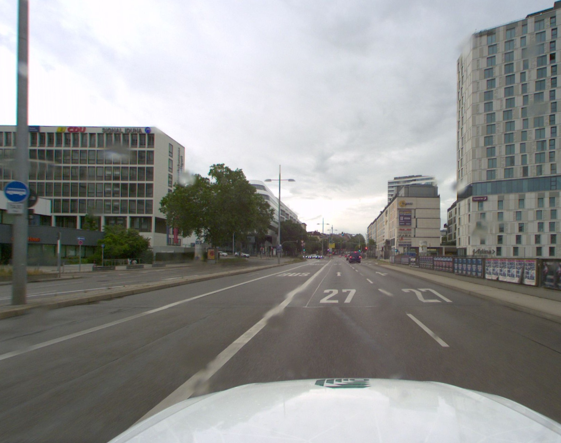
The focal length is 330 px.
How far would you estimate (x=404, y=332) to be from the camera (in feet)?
19.3

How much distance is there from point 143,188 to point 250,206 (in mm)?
26474

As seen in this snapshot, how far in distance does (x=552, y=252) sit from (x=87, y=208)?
323 feet

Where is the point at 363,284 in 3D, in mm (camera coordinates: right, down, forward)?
(4162, 3112, 15846)

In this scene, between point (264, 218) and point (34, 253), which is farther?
point (264, 218)

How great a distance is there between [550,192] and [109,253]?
295ft

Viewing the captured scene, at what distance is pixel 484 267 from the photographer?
13.1m

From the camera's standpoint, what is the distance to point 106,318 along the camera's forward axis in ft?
29.2

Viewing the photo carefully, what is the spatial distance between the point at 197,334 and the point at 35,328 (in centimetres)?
372

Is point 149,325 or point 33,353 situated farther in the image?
point 149,325

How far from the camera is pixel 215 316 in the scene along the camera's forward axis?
28.2 feet

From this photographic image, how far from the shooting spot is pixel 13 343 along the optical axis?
6631mm

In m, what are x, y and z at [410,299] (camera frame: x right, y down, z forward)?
(4.39, 2.57, 10.42)

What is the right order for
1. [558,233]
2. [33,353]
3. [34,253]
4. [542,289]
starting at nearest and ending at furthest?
[33,353], [542,289], [34,253], [558,233]

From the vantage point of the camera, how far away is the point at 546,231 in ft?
224

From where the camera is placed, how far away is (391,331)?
605cm

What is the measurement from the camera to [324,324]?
6.91 metres

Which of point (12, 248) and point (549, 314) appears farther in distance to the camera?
point (12, 248)

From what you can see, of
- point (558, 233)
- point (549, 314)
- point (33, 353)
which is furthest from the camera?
point (558, 233)

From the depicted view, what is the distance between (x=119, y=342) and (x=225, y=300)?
510 centimetres

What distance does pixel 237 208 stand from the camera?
208 feet

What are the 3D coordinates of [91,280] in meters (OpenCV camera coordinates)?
(-12.38, 4.08, 24.59)

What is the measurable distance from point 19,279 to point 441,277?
85.6 feet
